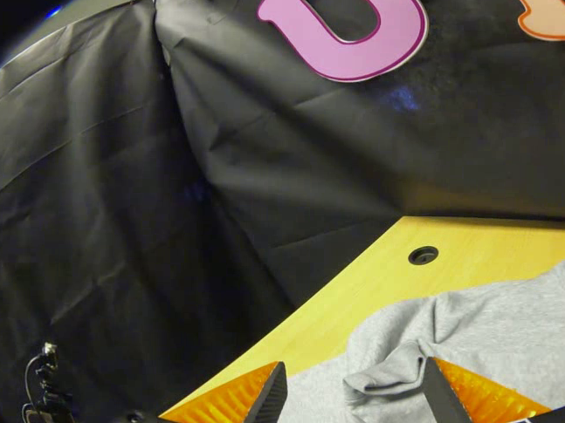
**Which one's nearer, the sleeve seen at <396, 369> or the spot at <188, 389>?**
the sleeve seen at <396, 369>

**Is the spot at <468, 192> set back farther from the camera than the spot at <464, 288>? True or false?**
true

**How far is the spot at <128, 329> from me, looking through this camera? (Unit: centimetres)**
63.7 centimeters

